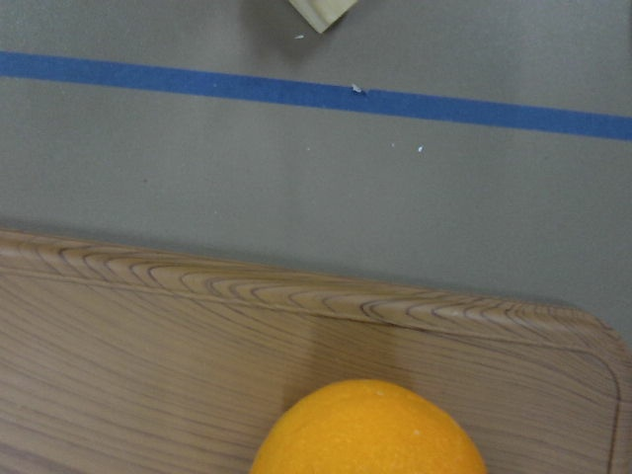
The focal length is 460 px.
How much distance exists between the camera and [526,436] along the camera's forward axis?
0.177 meters

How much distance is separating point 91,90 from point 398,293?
5.86 inches

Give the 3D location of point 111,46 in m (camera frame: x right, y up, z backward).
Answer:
(-0.084, 0.078, -0.186)

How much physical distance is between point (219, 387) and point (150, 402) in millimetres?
26

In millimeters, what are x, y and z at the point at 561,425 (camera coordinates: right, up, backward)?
(96, -73, -178)

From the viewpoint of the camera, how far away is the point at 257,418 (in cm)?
17.3

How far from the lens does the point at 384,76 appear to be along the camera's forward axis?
0.190 meters

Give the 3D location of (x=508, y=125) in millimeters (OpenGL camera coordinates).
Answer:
(81, 47, -192)

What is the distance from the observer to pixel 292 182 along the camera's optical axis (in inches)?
7.44

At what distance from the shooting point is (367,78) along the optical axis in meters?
0.190

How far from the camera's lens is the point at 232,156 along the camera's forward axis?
0.617 ft

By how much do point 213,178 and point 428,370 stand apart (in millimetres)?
114

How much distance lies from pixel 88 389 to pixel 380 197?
13.5cm

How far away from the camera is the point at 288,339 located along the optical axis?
6.86 inches

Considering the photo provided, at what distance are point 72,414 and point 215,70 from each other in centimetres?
14.5

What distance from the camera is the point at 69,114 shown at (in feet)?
0.610

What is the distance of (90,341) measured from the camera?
0.171 m

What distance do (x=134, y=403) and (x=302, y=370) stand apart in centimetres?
6.4
